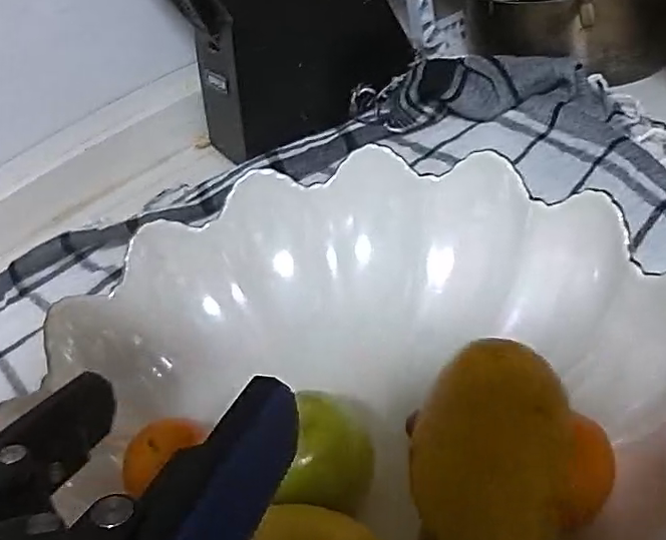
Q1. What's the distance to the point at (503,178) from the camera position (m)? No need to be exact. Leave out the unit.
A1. 0.28

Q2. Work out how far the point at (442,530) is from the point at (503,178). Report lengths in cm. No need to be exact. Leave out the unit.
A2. 17

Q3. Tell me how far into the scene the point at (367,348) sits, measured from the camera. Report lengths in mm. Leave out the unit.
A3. 298

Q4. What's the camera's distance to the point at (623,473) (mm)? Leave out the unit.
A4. 193

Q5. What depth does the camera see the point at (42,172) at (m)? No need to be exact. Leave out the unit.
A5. 0.47

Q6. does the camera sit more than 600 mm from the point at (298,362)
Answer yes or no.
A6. no

